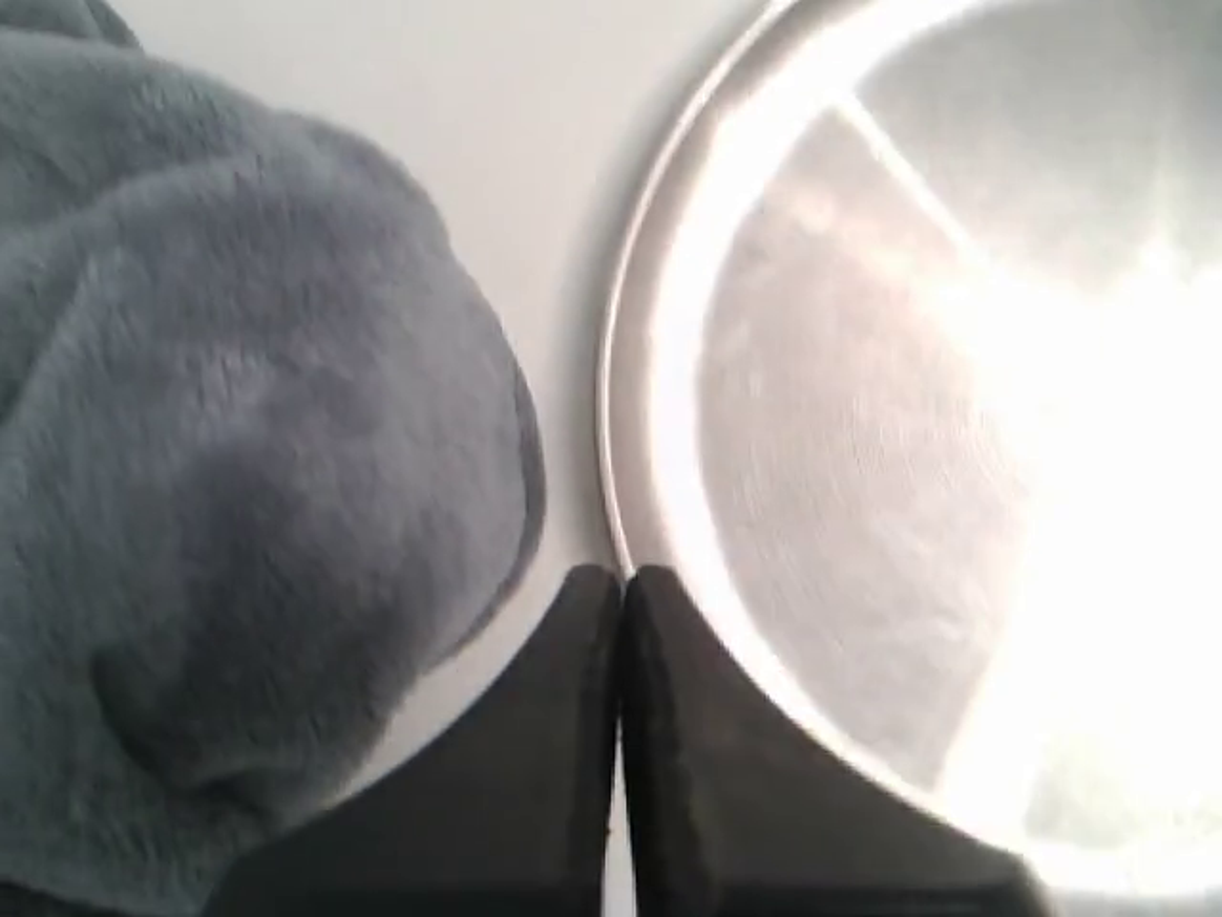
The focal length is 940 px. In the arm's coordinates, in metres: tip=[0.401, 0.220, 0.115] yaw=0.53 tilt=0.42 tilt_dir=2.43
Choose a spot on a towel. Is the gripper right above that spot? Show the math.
Towel: pixel (230, 440)
Spot straight below the gripper: (674, 567)
Gap right in the image ≈ -0.073 m
Gap up in the image ≈ 0.030 m
Image right, in the arm's axes = (cos(yaw), sin(yaw)) = (cos(0.53), sin(0.53)) = (0.863, 0.506)
Image up, in the arm's axes = (-sin(yaw), cos(yaw)) = (-0.506, 0.863)
Move = gap right × image right + gap up × image up = -0.073 × (0.863, 0.506) + 0.030 × (-0.506, 0.863) = (-0.078, -0.011) m
Target = tip + move = (0.401, 0.220) + (-0.078, -0.011) = (0.323, 0.209) m
Length of the move = √((-0.078)² + (-0.011)²) = 0.079 m
Lined up (within 0.02 m)? 0.079 ≥ 0.02, so no
